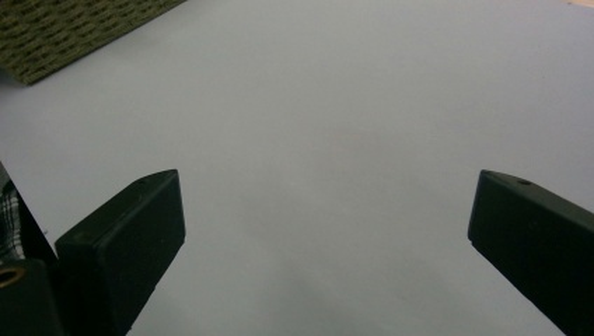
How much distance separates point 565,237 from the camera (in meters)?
0.065

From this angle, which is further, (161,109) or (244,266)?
(161,109)

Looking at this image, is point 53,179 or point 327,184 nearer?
point 327,184

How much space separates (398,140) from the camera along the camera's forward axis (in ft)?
0.807

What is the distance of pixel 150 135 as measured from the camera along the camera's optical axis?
279mm

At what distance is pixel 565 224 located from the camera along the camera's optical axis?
65 mm

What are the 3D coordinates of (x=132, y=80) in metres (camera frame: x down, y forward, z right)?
(-0.095, 0.329, -0.178)

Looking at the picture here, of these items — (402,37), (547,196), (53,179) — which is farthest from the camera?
(402,37)

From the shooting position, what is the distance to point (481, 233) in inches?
3.49

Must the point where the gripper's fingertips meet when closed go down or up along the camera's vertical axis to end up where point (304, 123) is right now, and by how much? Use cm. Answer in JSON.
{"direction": "up", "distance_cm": 4.5}

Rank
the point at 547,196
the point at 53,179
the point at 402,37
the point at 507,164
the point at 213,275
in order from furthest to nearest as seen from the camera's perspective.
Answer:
the point at 402,37 → the point at 53,179 → the point at 507,164 → the point at 213,275 → the point at 547,196

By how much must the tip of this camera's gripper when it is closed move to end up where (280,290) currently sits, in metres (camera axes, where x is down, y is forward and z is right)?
(0.070, 0.078, -0.019)

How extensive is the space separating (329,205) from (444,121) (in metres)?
0.123

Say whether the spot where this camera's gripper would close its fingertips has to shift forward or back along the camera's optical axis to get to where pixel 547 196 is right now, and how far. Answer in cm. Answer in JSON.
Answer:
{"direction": "back", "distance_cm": 3.8}

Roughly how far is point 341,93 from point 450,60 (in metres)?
0.112

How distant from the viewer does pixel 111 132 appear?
28.7 cm

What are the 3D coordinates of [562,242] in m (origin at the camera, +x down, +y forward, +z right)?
(0.016, 0.066, 0.058)

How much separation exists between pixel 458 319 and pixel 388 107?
170 millimetres

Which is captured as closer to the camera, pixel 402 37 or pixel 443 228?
pixel 443 228

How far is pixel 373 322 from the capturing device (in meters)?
0.174

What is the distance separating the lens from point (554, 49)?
28.4cm

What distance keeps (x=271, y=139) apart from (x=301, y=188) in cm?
5.7

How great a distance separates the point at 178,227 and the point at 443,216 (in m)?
0.179

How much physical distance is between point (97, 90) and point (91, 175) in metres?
0.119

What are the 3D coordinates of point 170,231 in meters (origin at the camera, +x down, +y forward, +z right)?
(0.018, 0.083, -0.035)

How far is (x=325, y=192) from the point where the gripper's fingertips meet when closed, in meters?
0.115

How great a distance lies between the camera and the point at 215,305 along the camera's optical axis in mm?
189
